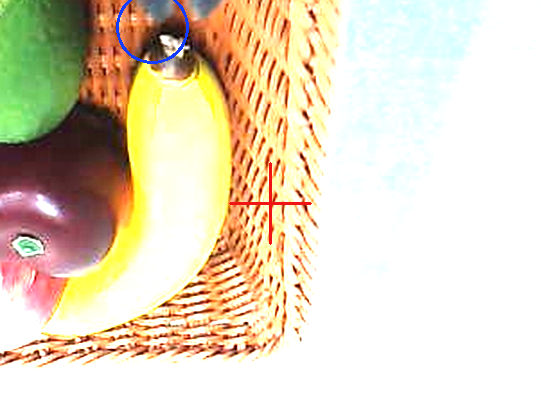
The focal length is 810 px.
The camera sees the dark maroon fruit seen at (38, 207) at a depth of 270 mm.
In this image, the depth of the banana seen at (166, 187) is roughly 285 mm.
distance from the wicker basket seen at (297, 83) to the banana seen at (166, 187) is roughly 80 mm
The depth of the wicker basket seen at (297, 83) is 225 mm.
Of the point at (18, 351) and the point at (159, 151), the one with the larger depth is the point at (18, 351).
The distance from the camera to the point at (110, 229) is 289 mm.
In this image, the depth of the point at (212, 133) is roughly 267 mm.
